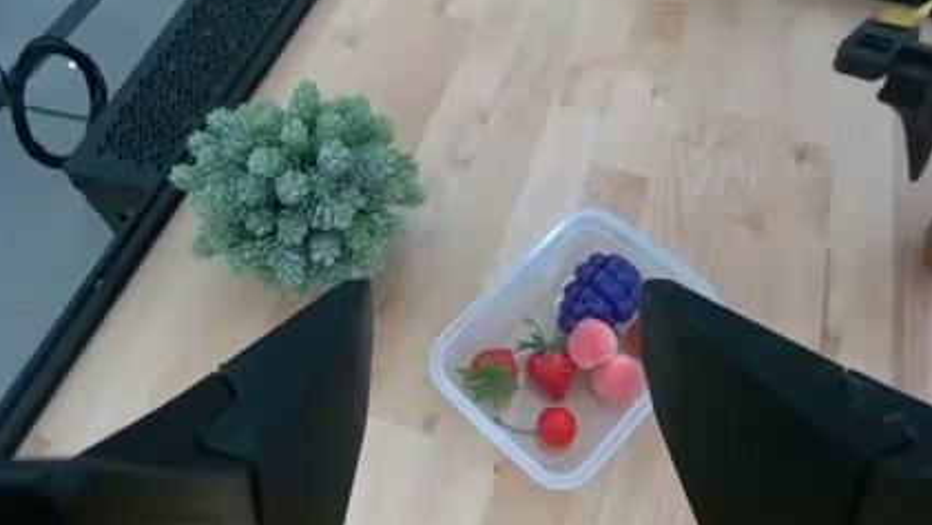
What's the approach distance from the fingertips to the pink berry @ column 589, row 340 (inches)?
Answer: 12.3 in
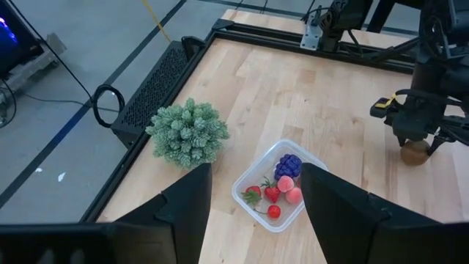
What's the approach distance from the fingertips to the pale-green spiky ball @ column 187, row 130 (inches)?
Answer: 11.9 in
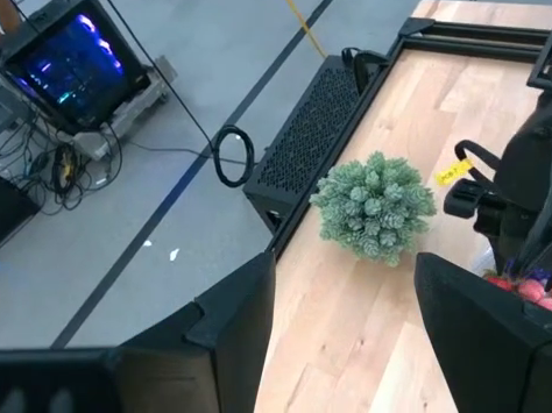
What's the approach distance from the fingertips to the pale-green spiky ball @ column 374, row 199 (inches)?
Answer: 12.7 in
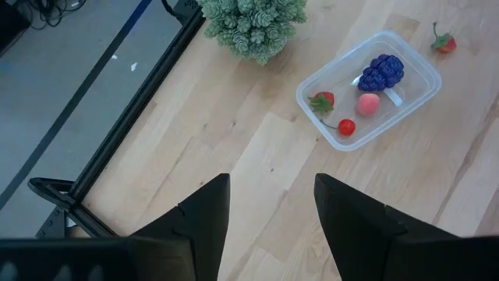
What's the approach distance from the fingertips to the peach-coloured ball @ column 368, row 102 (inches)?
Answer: 10.5 in
